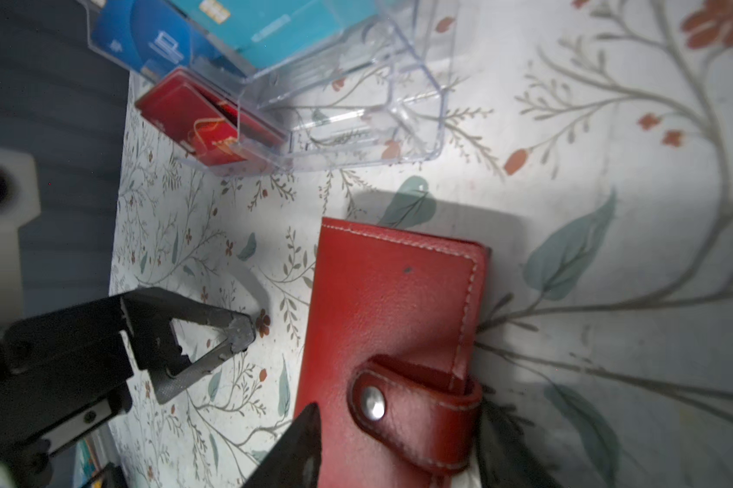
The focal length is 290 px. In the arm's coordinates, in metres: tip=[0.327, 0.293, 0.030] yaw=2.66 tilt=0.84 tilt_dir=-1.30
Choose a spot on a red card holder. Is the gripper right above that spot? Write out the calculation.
Red card holder: pixel (397, 289)
Where the gripper would land: (397, 420)
Gap right in the picture ≈ 0.002 m
Gap up in the picture ≈ 0.040 m
Picture right, in the arm's axes = (cos(yaw), sin(yaw)) = (cos(2.66), sin(2.66)) = (-0.886, 0.463)
Picture up, in the arm's axes = (-sin(yaw), cos(yaw)) = (-0.463, -0.886)
Move = gap right * picture right + gap up * picture up = 0.002 * (-0.886, 0.463) + 0.040 * (-0.463, -0.886) = (-0.020, -0.035) m
New position = tip + move = (0.327, 0.293) + (-0.020, -0.035) = (0.307, 0.258) m
Distance to move = sqrt((-0.020)^2 + (-0.035)^2) = 0.040 m
Lined up (within 0.02 m)? 0.040 >= 0.02, so no
